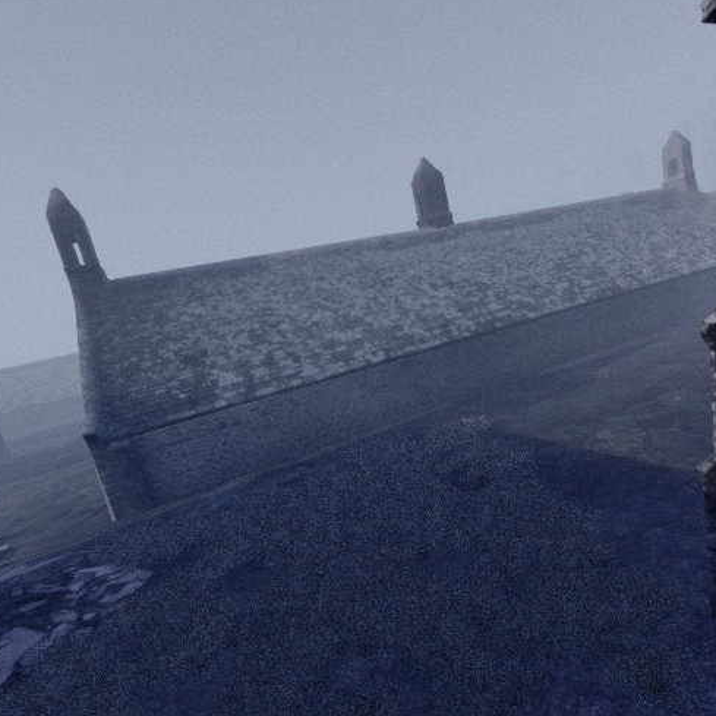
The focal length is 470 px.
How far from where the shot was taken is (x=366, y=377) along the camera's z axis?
20710 mm

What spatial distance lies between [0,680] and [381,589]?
726 centimetres

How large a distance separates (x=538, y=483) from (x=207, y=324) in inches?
631

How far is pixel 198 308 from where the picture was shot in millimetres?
22323

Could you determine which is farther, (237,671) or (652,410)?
(652,410)

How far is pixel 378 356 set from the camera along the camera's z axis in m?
21.0

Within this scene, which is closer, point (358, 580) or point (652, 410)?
point (358, 580)

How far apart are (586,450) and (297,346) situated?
42.0ft

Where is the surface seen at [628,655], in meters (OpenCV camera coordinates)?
(3.35, 3.67, 5.20)

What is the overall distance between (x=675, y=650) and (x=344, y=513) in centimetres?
846

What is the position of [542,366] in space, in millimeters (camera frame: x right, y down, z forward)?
(9873, 500, 24174)

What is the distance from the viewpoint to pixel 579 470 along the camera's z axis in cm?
1134

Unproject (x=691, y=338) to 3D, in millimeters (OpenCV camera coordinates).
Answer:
(17310, -981, 22944)

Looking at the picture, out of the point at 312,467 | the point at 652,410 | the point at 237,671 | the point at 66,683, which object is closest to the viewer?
the point at 237,671

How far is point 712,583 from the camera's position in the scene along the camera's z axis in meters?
5.68

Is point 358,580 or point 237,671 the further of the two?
point 358,580

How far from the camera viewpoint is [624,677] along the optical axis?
502 cm

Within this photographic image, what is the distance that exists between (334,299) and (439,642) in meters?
18.6

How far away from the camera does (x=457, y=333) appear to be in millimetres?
22448

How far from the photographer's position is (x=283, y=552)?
426 inches

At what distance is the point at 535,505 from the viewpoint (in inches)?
375

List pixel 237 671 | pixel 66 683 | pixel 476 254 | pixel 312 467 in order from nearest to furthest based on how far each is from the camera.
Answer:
pixel 237 671 < pixel 66 683 < pixel 312 467 < pixel 476 254

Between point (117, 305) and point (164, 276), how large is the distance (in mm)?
2744
